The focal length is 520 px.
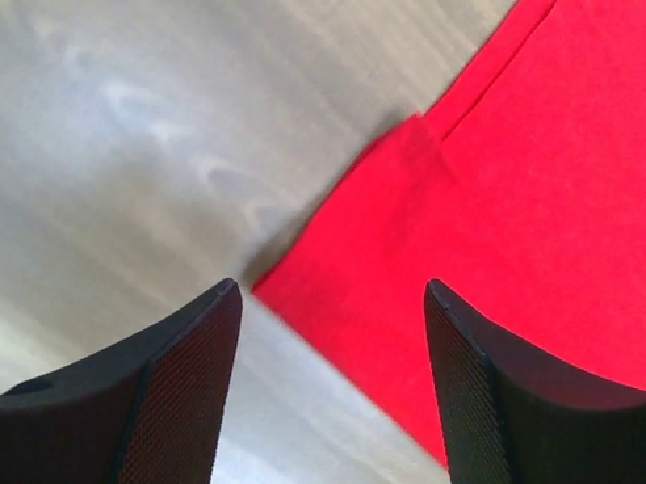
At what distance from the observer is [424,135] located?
258 mm

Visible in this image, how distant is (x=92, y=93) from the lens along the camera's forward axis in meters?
0.205

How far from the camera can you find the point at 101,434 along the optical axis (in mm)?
70

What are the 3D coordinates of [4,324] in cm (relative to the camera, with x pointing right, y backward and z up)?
(-12.2, -20.4, -3.2)

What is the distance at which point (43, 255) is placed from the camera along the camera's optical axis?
20.6 centimetres

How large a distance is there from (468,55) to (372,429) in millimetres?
201

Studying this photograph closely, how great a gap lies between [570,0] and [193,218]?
0.242 m

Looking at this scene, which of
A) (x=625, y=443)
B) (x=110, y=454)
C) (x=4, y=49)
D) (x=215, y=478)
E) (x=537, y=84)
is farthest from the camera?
(x=537, y=84)

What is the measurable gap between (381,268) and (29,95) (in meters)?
0.167

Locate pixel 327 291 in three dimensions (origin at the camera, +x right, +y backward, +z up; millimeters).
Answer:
(2, -248, -24)

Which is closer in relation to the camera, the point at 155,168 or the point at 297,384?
the point at 155,168

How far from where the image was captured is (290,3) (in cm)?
22.8

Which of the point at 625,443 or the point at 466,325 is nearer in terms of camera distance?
the point at 625,443

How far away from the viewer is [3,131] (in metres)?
0.196

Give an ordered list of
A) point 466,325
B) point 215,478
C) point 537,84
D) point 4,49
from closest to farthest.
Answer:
point 466,325 < point 4,49 < point 215,478 < point 537,84

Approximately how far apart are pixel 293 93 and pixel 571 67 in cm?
17.1

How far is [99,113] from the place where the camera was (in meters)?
0.206

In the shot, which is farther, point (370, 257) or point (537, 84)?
point (537, 84)

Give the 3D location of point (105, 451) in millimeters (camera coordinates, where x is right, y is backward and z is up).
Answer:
(-29, -71, -28)

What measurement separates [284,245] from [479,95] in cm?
13.3

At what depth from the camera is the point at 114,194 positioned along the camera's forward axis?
0.696 ft

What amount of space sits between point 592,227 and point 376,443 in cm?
18.3

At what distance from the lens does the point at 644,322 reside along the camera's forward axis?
33.2cm
